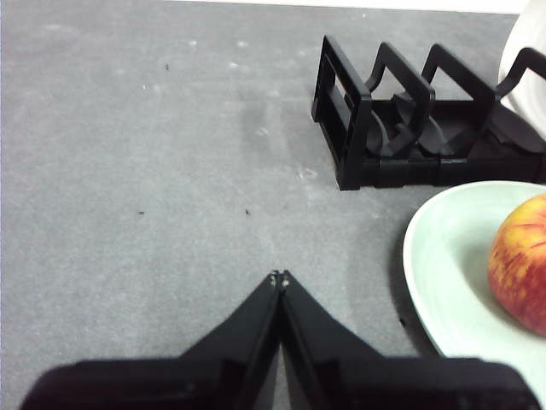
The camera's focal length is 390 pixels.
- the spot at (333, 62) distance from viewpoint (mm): 322
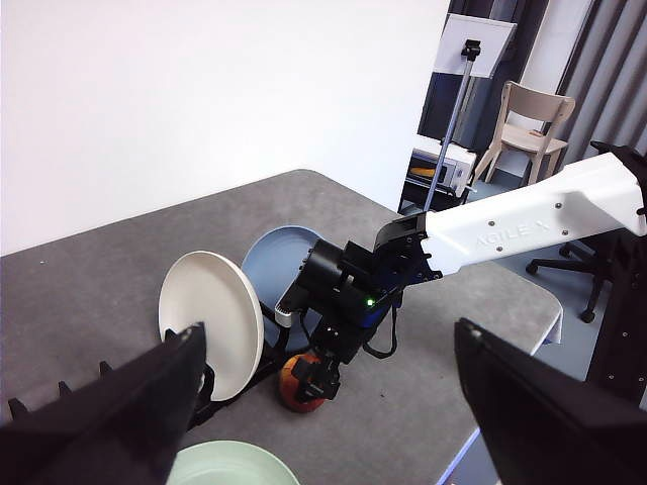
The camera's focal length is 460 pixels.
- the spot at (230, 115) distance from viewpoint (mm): 1048
